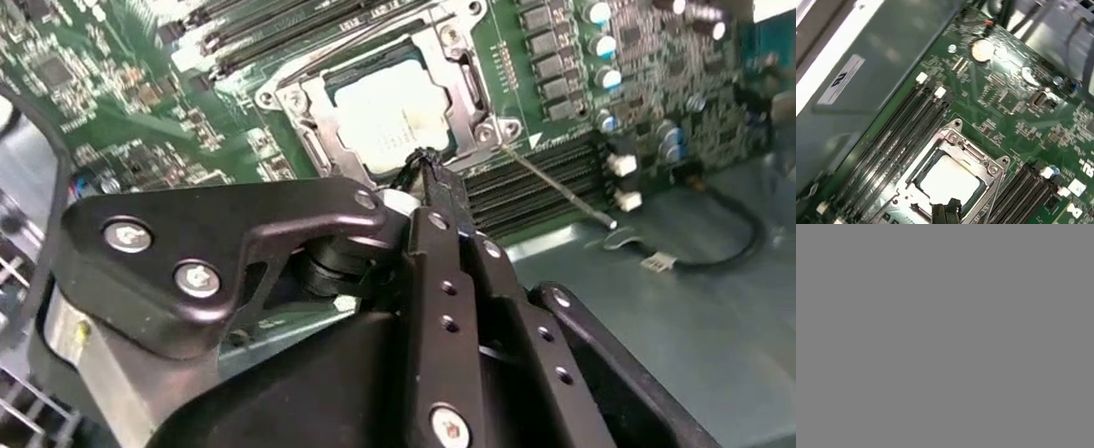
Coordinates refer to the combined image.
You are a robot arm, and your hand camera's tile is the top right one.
Can you tell how far pixel column 1017, row 48 is from the camera? No need to be exact. Reply in plain English. -> Seen from the camera, pixel column 1017, row 48 lies at a depth of 234mm.
Looking at this photo, what's the depth of the socket at column 994, row 168? No need to be exact. Reply in plain English. -> Measured from the camera, the socket at column 994, row 168 is 226mm away.
closer to camera: pixel column 965, row 11 or pixel column 808, row 176? Reply in plain English. -> For pixel column 965, row 11 versus pixel column 808, row 176, closer to the camera is pixel column 808, row 176.
camera to the motherboard at column 1024, row 107 distance pls
No need to be exact. Reply in plain English. -> The motherboard at column 1024, row 107 sits 233mm from the camera.
I want to know how far pixel column 969, row 59 is from the camera. No need to be exact. Reply in plain English. -> The distance between the lens and pixel column 969, row 59 is 233mm.
Depth estimate for pixel column 950, row 175, please. No need to be exact. Reply in plain English. -> Looking through the camera, pixel column 950, row 175 is about 223mm away.
